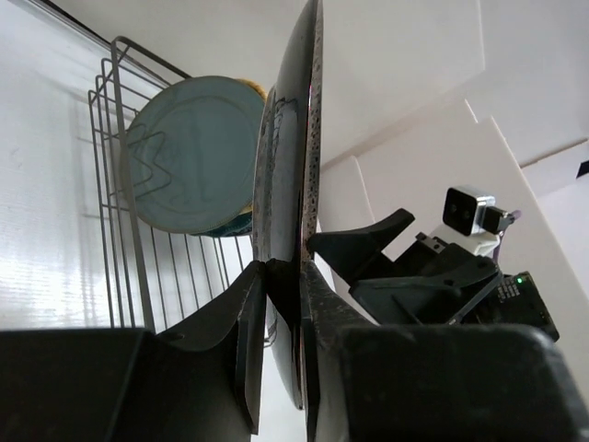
Tell me whether the spot at pixel (517,278) is closer to the camera than the spot at pixel (63,210). (yes/no) Answer: yes
Is the separation between the spot at pixel (26,101) and the camera under 23 centimetres? (yes/no) Answer: no
Which of the spot at pixel (419,16) and the spot at pixel (104,227) is the camera farther from? Tell me briefly. Answer: Probably the spot at pixel (419,16).
How far apart are the spot at pixel (210,226) and the spot at pixel (63,210) in real space, point to point? Measure in centimeters. Round it. Tell me briefly. Answer: Roughly 17 centimetres.
